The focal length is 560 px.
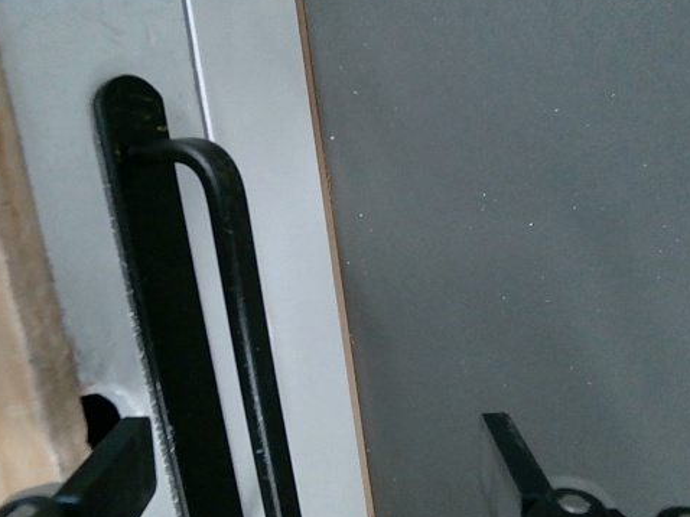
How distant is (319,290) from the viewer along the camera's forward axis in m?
0.30

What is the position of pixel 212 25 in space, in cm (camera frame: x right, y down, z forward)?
(-5.2, -9.1, 21.6)

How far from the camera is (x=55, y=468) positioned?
0.475ft

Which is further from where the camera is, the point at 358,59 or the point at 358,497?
the point at 358,497

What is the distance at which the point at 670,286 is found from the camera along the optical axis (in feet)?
0.92

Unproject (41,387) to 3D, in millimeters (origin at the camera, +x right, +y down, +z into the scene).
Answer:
(-75, 32, 140)

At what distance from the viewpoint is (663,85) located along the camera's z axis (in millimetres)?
259

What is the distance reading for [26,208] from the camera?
0.14m

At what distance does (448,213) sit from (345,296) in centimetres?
8.1

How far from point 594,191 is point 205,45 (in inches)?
7.82

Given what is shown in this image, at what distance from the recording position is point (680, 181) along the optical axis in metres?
0.27

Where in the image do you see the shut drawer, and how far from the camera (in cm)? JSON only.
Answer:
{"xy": [256, 178], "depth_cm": 24.2}

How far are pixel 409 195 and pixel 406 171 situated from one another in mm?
14

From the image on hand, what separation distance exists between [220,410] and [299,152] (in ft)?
0.46

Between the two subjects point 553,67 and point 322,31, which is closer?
point 553,67

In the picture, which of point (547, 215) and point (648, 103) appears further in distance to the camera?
point (547, 215)

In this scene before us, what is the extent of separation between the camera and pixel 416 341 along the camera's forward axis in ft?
1.09

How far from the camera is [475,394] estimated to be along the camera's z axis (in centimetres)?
32.9
